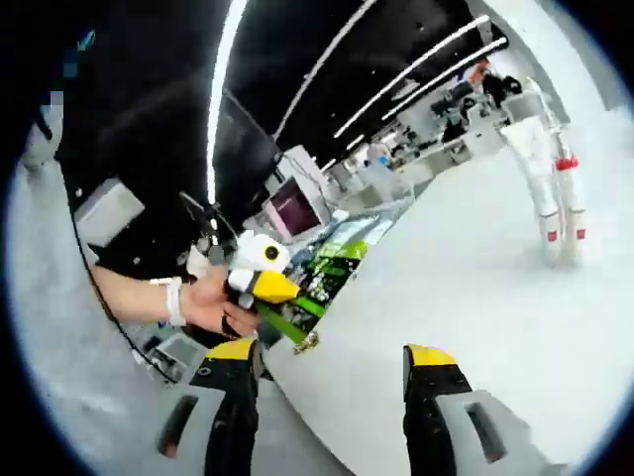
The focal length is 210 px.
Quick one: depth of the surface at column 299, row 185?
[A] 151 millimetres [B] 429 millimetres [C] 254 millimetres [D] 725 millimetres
[D]

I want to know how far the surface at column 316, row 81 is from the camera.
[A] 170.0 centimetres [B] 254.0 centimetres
[B]

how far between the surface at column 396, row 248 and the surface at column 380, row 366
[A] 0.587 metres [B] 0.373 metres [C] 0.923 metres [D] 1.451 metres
[B]

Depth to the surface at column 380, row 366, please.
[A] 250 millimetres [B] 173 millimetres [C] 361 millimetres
[A]

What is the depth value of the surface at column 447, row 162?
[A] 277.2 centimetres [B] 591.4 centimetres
[A]

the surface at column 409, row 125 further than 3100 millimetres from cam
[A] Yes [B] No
[A]

